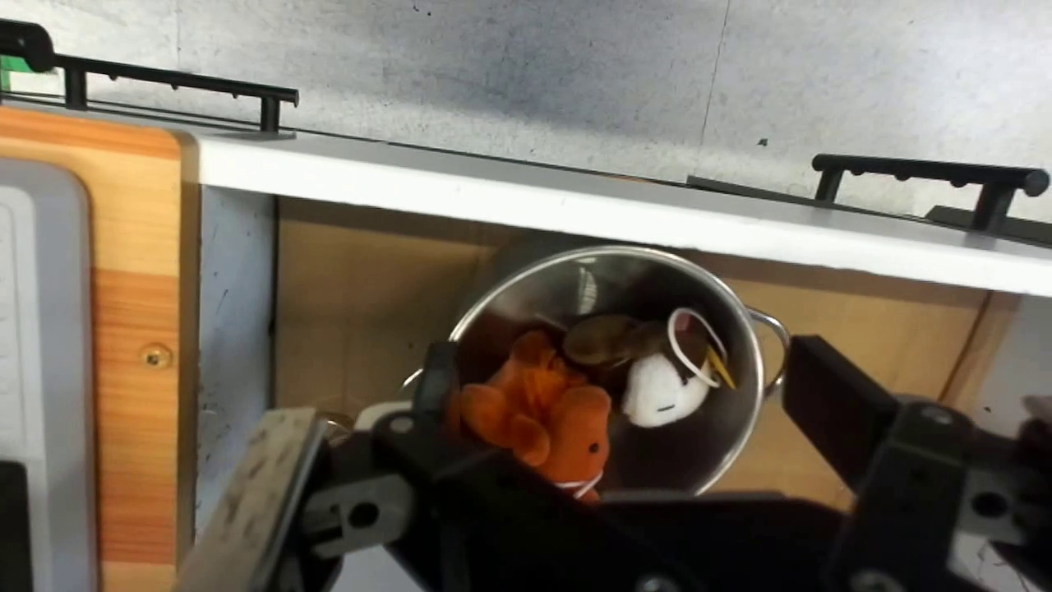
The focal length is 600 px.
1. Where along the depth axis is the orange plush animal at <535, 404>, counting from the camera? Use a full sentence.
Along the camera's viewing axis, the orange plush animal at <535, 404> is 9.4 inches out.
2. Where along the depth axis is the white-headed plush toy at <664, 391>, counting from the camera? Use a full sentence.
Along the camera's viewing axis, the white-headed plush toy at <664, 391> is 9.3 inches out.
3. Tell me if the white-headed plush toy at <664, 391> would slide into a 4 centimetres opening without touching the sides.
yes
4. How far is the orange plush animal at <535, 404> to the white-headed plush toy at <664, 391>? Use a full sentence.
The distance from the orange plush animal at <535, 404> to the white-headed plush toy at <664, 391> is 2.0 inches.
